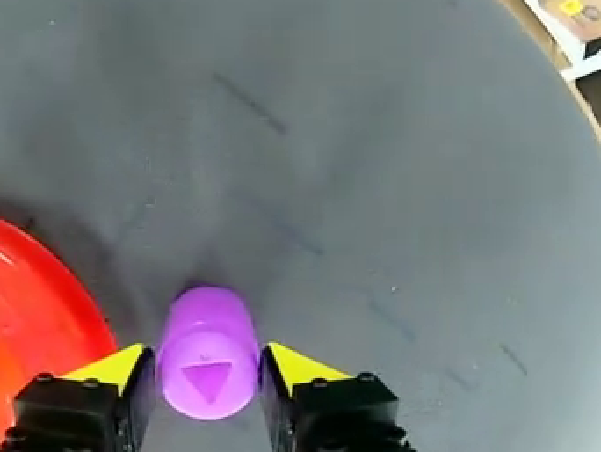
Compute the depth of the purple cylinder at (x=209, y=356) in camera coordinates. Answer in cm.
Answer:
9.4
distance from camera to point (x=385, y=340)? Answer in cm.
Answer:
17.6
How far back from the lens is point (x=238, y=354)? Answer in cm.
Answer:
9.7
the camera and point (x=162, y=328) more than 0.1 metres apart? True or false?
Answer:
true
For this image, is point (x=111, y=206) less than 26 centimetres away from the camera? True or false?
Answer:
true
